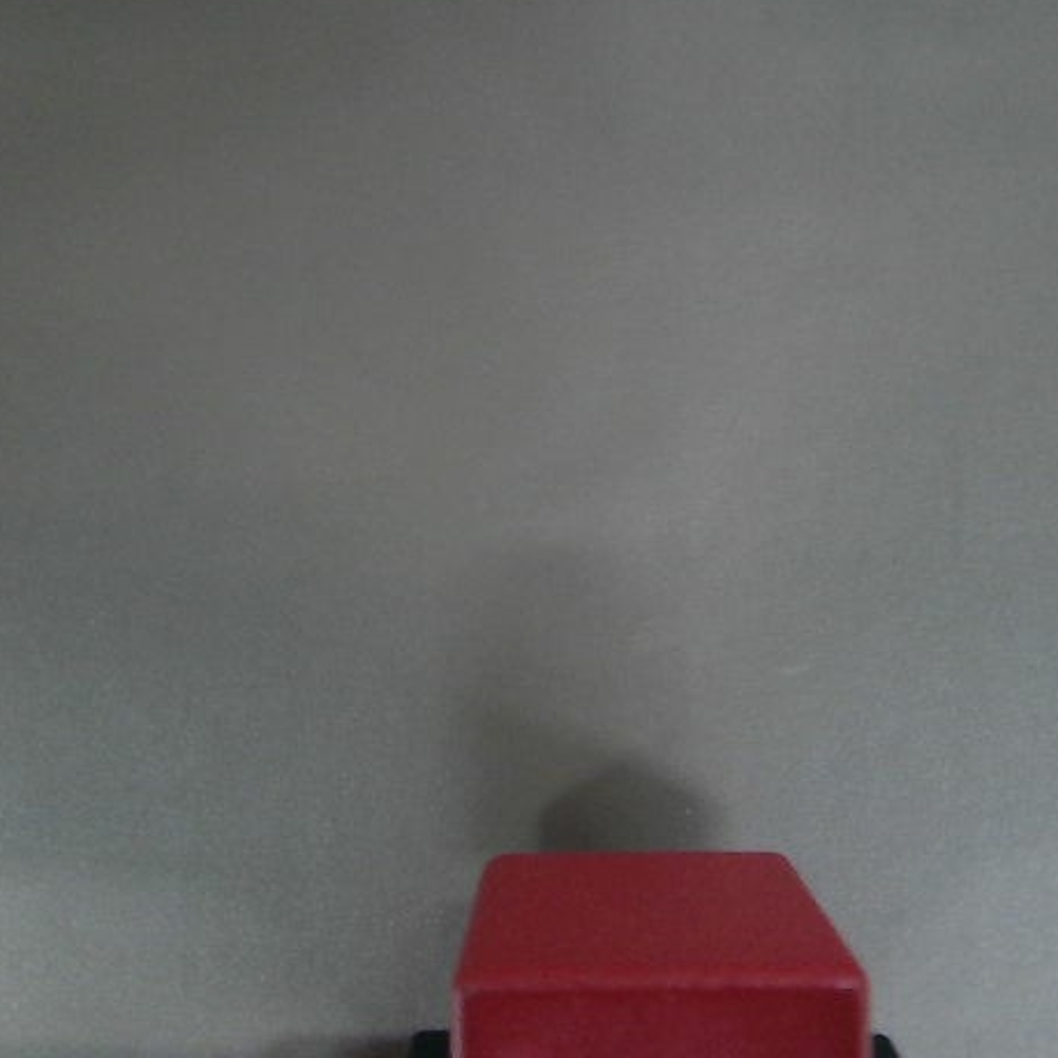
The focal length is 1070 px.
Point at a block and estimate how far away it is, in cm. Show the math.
Pixel: (599, 955)
Edge pixels: (463, 955), (851, 955)
Apparent span = 851 - 463 = 388 px
True span ≈ 5.0 cm
Distance = focal length * true span / apparent span = 1070 * 5.0 / 388 = 13.8 cm
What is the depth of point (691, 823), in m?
0.188
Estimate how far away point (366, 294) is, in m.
0.186
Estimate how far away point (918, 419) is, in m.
0.191
